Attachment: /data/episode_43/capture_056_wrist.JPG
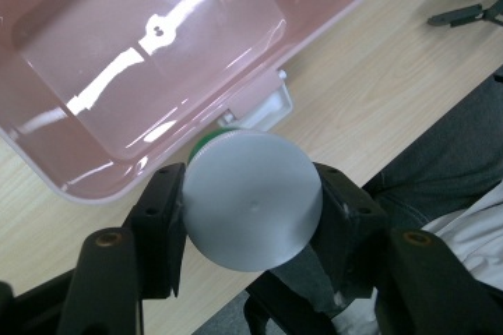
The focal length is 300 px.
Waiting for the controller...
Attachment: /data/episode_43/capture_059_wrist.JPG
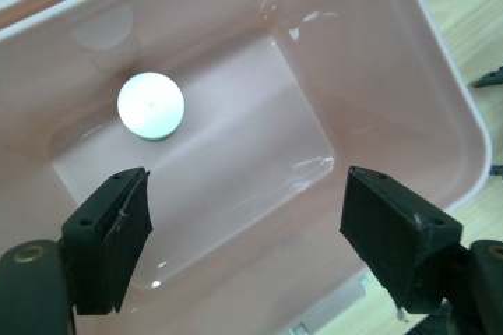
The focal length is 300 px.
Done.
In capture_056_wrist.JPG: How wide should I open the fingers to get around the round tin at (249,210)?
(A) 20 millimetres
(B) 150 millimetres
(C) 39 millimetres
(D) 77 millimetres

(C)

